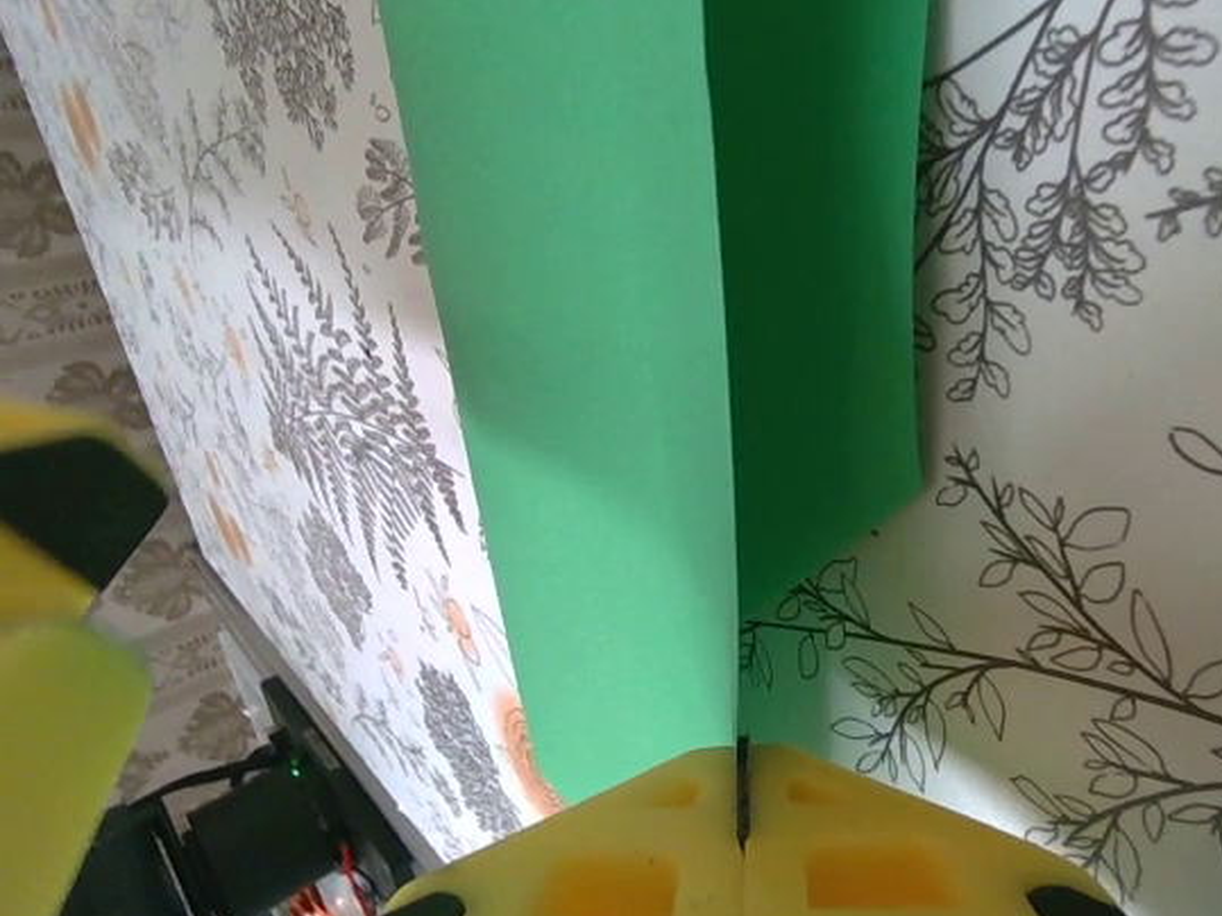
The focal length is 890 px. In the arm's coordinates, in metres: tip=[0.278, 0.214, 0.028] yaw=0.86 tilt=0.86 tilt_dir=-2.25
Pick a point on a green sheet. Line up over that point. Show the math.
Green sheet: pixel (597, 268)
Where the gripper would land: (862, 703)
Error right in the image ≈ -0.025 m
Error up in the image ≈ 0.049 m
Image right, in the arm's axes = (cos(yaw), sin(yaw)) = (cos(0.86), sin(0.86)) = (0.652, 0.758)
Image up, in the arm's axes = (-sin(yaw), cos(yaw)) = (-0.758, 0.652)
Move = error right * image right + error up * image up = -0.025 * (0.652, 0.758) + 0.049 * (-0.758, 0.652) = (-0.053, 0.013) m
New position = tip + move = (0.278, 0.214) + (-0.053, 0.013) = (0.225, 0.227) m
Distance to move = sqrt((-0.053)^2 + 0.013^2) = 0.055 m
Lined up before the move (within 0.02 m)? 0.055 >= 0.02, so no
